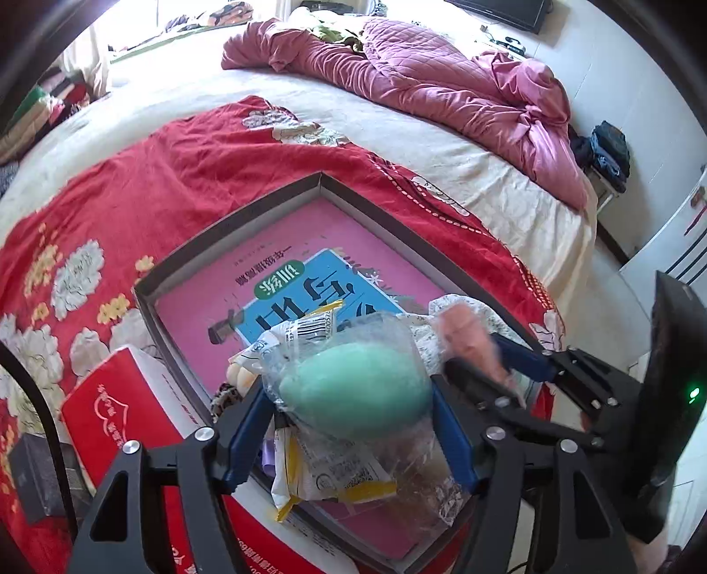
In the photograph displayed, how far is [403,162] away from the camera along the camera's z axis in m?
0.36

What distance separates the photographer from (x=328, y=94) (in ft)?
1.66

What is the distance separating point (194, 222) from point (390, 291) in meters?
0.22

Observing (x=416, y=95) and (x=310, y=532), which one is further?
(x=416, y=95)

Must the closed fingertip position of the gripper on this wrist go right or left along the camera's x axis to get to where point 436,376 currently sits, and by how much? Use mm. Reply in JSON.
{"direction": "right", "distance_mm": 36}

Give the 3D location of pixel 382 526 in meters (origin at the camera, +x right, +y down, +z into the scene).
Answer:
(0.022, 0.154, 0.145)

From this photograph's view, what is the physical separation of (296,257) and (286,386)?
0.17 meters

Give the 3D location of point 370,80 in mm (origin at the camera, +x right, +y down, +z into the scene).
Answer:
(47, -555, 484)

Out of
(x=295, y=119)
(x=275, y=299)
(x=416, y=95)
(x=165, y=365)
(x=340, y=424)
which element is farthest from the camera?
(x=416, y=95)

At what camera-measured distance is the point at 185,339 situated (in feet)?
0.62

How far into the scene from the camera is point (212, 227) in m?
0.22

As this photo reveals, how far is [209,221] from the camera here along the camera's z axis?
0.25 meters

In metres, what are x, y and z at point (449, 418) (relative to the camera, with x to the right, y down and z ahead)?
(0.034, 0.037, 0.083)

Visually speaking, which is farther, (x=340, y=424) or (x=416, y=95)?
(x=416, y=95)

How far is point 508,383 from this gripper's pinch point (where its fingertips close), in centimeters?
10.7

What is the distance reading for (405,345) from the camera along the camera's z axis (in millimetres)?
110

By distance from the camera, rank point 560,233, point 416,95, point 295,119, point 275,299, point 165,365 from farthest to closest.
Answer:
1. point 416,95
2. point 295,119
3. point 560,233
4. point 275,299
5. point 165,365

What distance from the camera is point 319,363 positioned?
9.6 centimetres

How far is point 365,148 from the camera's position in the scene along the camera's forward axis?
37.5cm

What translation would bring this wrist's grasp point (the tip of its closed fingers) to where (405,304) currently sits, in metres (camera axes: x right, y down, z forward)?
(0.049, -0.038, 0.108)

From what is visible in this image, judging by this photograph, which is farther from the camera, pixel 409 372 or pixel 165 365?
pixel 165 365

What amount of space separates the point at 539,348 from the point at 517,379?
0.155 ft

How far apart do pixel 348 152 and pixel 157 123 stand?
19.32 inches

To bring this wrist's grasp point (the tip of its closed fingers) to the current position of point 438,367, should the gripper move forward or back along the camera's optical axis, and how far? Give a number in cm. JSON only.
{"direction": "forward", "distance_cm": 2.6}

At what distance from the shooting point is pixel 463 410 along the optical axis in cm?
8.5

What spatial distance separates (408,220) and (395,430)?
9.59 inches

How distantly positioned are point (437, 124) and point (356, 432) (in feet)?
2.07
